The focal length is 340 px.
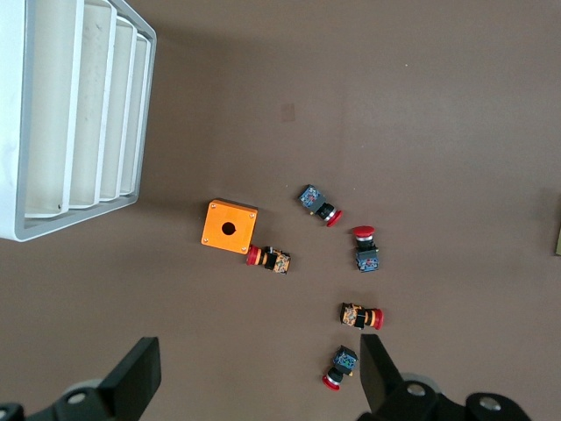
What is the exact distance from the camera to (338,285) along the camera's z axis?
0.636 metres

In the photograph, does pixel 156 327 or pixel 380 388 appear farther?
pixel 156 327

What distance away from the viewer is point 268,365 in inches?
26.03

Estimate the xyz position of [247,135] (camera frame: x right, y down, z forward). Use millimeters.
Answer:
(-61, -135, 582)

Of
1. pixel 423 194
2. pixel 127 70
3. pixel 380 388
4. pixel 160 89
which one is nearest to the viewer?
pixel 380 388

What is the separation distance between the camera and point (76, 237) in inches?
23.85

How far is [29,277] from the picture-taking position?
616 mm

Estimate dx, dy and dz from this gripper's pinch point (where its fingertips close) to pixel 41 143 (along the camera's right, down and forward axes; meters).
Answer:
(-0.244, -0.137, 0.190)

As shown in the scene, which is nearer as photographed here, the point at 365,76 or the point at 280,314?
the point at 365,76

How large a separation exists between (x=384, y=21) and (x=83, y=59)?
1.484 feet

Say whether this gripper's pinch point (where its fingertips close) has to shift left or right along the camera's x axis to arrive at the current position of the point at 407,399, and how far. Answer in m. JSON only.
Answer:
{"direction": "right", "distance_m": 0.047}

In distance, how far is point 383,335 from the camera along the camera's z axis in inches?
25.86

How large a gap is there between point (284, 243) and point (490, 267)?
39.4 cm

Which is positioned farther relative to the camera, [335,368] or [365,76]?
[335,368]

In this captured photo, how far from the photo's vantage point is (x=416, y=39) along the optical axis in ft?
1.842

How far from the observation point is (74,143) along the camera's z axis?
1.240ft

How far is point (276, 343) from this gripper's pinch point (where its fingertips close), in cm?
52.3

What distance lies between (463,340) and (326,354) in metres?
0.272

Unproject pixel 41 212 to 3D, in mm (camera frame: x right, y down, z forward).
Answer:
(-261, -2, 364)

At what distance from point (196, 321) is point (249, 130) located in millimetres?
367

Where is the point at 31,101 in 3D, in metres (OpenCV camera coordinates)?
(-0.256, -0.115, 0.343)

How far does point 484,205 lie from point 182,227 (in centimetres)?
54.9

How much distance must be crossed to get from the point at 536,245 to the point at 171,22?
0.760 metres

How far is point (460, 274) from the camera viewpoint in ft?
2.097

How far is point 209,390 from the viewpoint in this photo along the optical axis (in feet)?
2.190

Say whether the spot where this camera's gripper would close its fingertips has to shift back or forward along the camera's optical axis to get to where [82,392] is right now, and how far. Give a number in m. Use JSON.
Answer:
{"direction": "back", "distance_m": 0.059}

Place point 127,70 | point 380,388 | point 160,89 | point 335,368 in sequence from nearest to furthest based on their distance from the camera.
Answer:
point 380,388 → point 127,70 → point 160,89 → point 335,368
